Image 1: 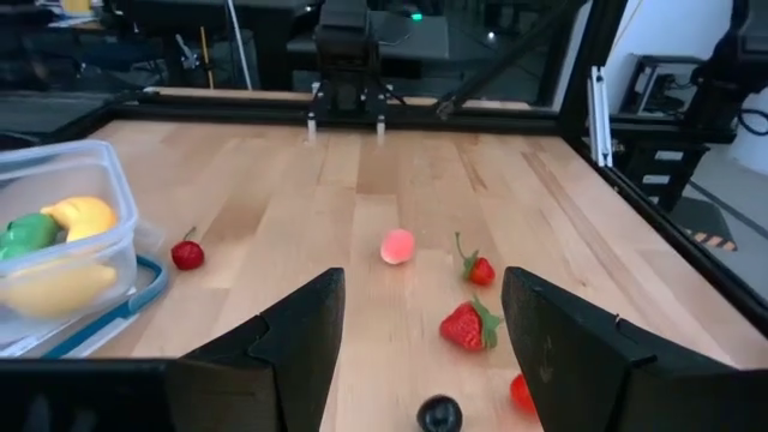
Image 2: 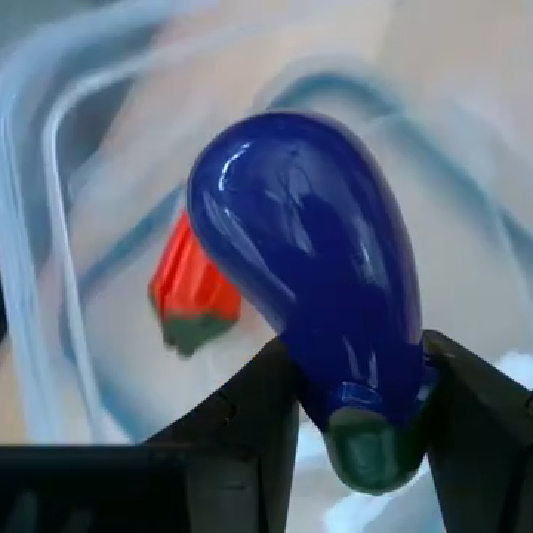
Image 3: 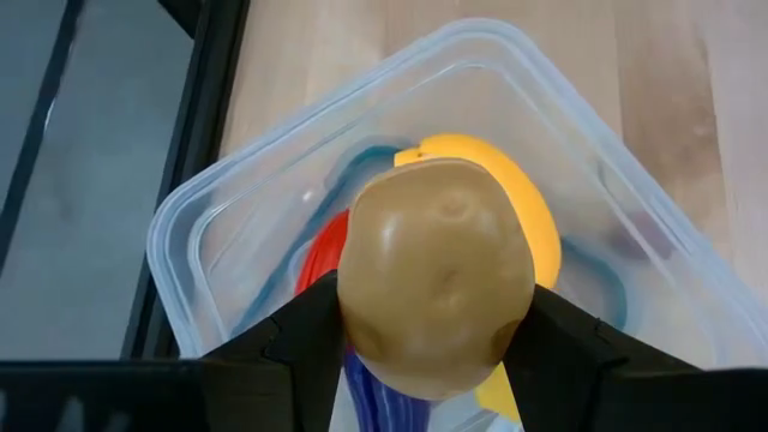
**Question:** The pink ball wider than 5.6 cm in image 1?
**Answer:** no

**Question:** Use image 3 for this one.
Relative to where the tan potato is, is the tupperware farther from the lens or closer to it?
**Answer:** farther

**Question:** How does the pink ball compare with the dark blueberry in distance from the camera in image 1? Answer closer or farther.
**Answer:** farther

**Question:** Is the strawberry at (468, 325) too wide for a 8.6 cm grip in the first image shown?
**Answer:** no

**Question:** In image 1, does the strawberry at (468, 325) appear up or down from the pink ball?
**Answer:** down

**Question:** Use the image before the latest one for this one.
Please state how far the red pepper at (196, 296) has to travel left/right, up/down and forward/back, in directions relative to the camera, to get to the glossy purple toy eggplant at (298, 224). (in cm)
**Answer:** 3.6 cm to the right; 1.6 cm up; 7.7 cm back

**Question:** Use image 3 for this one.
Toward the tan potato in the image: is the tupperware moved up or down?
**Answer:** down

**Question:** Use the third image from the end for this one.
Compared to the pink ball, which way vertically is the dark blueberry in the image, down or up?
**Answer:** down

